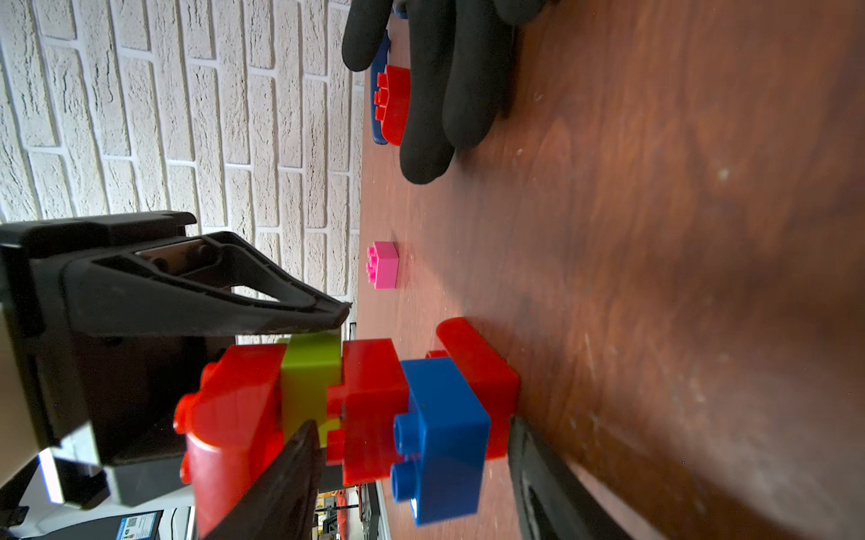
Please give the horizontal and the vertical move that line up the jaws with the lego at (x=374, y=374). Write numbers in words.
Fifteen millimetres to the left, then fourteen millimetres up.
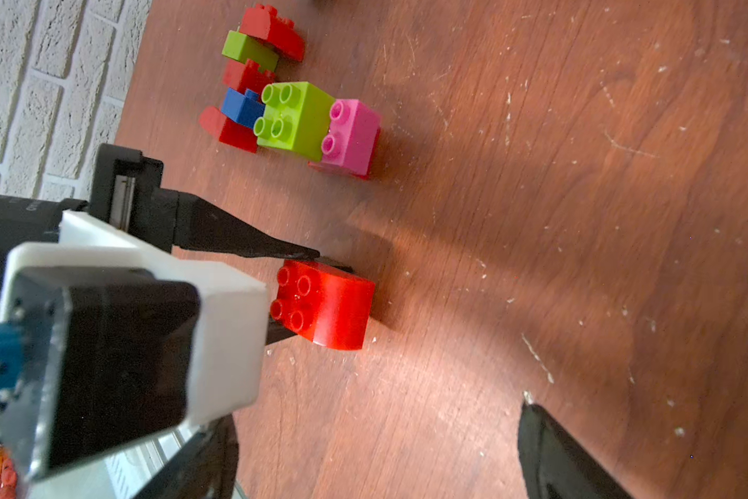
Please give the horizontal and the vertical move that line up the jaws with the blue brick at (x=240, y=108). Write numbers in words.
One hundred four millimetres to the left, then forty-three millimetres up.
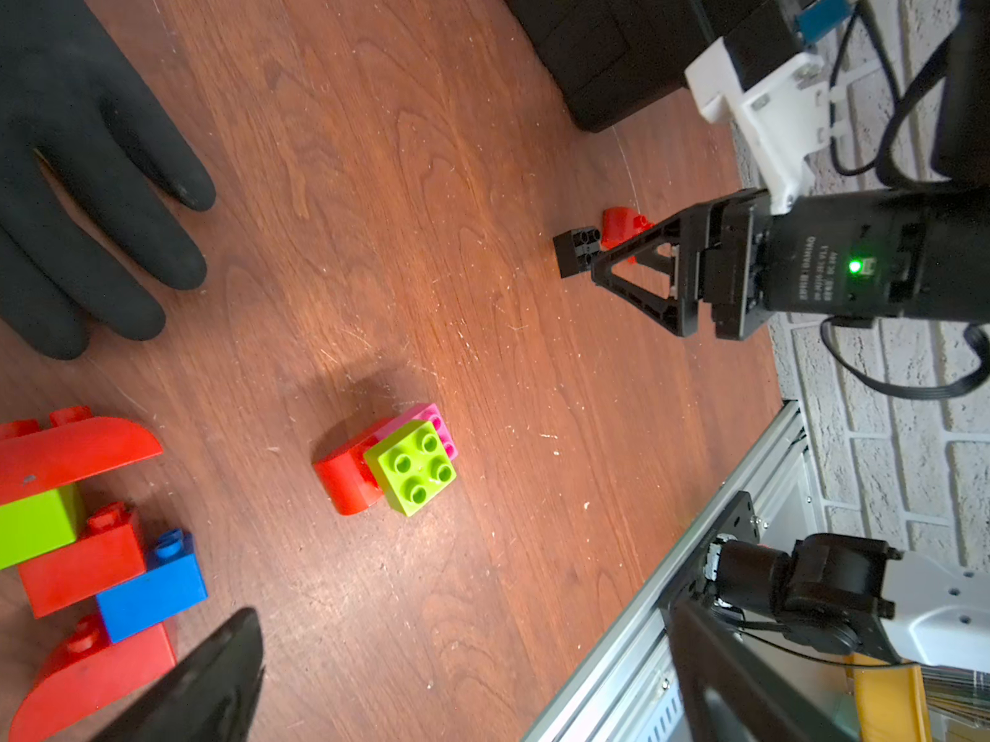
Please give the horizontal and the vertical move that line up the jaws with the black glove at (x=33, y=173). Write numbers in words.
One hundred sixty millimetres to the left, then eighty-three millimetres up.
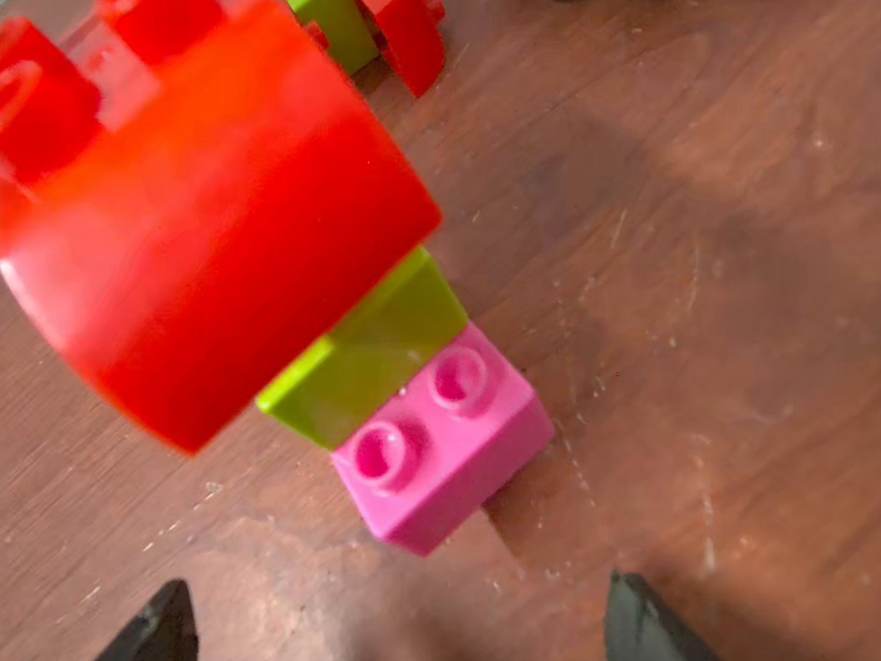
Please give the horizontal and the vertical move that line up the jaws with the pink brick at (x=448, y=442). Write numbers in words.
Six millimetres to the right, then thirty-two millimetres up.
